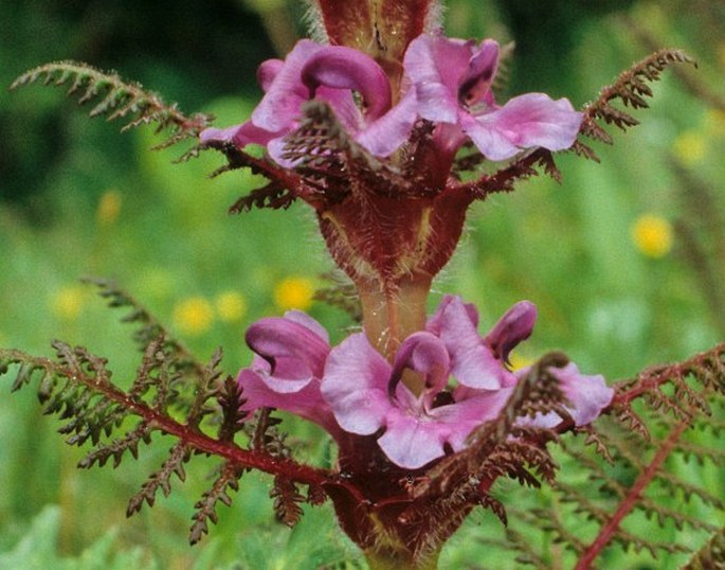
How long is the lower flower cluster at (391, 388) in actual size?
0.05 m

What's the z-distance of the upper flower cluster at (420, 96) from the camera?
0.22 m

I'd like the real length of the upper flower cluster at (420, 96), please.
0.05 m

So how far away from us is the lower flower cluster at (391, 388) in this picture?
0.23 m

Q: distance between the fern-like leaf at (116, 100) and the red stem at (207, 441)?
0.04 m

